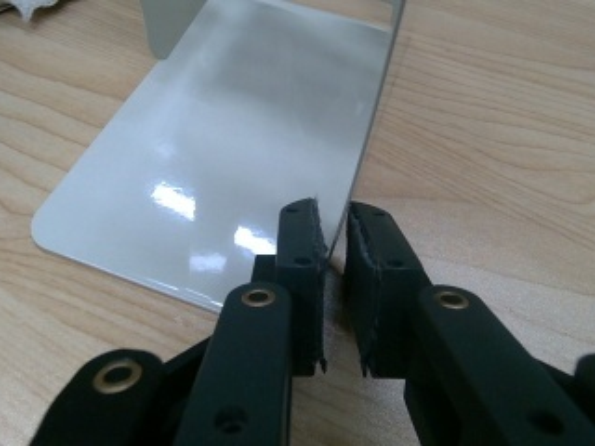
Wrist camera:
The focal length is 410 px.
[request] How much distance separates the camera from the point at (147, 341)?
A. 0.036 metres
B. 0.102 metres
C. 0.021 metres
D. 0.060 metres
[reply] B
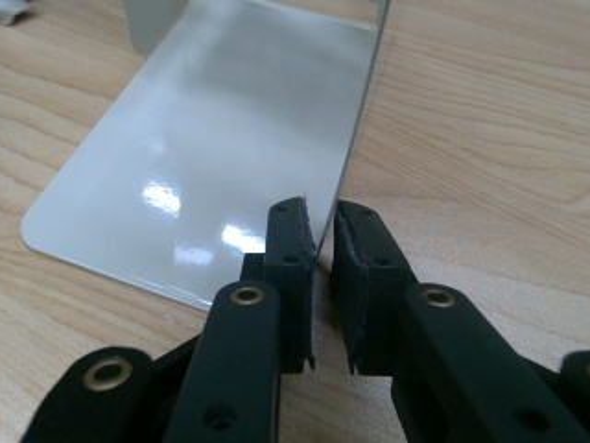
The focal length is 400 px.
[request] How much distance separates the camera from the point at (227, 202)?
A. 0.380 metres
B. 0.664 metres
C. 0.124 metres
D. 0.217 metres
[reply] C
